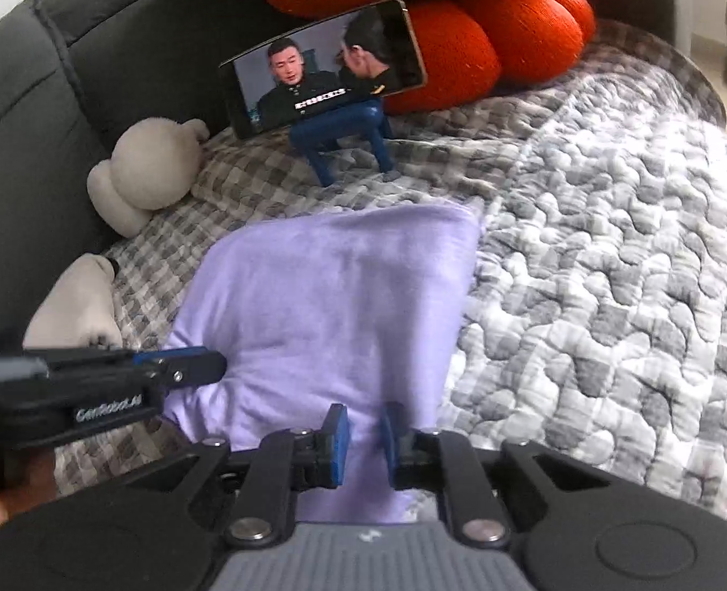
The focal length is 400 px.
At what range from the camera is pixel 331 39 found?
265 millimetres

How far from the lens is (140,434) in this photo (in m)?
0.23

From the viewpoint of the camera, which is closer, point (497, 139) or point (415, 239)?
point (415, 239)

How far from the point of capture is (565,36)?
294mm

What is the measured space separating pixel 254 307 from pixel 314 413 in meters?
0.09

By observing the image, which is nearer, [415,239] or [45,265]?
[415,239]

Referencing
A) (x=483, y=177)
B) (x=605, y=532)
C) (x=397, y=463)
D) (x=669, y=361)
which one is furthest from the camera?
(x=483, y=177)

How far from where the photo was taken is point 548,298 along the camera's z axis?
0.589 feet

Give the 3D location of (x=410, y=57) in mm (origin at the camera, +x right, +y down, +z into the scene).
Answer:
(35, -179, 261)

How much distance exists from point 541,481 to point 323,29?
32.1cm

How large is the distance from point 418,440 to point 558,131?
267 mm

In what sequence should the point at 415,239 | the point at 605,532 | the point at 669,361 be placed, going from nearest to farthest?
1. the point at 605,532
2. the point at 669,361
3. the point at 415,239

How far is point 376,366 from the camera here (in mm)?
189

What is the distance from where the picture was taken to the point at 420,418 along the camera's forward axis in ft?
0.52

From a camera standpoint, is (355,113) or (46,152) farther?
(46,152)

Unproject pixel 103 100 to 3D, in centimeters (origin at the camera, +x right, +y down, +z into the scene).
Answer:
(-38.2, -29.5, 44.5)

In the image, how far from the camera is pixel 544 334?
16.7 centimetres

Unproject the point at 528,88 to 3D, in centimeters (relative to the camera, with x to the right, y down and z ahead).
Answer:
(15.7, -20.1, 32.4)

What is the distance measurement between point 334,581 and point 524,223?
0.692ft

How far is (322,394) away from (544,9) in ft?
1.30

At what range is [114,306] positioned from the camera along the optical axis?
1.190ft

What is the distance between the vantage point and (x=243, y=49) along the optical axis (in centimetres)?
49.1

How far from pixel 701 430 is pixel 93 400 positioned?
0.806 ft
